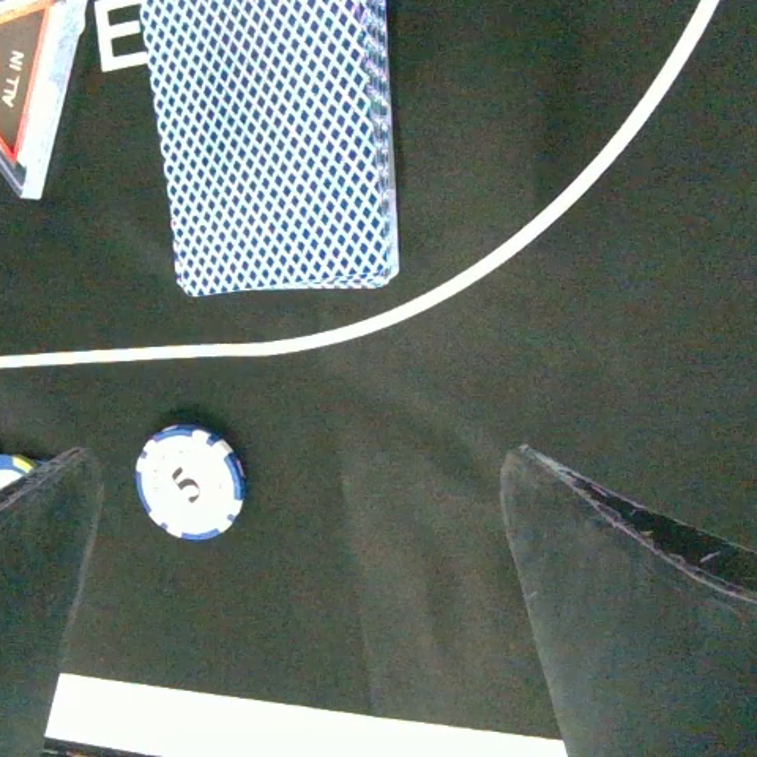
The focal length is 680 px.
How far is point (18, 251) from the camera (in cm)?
24.5
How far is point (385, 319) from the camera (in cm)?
20.8
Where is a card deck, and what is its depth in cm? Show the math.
Position in the image: (273, 142)
Edge pixels: (160, 149), (391, 137)
Apparent size = √((391 - 160)² + (149 - 137)²) = 231 px
True size ≈ 6.8 cm
Distance = focal length × true size / apparent size = 680 × 6.8 / 231 = 20.0 cm
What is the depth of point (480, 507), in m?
0.210
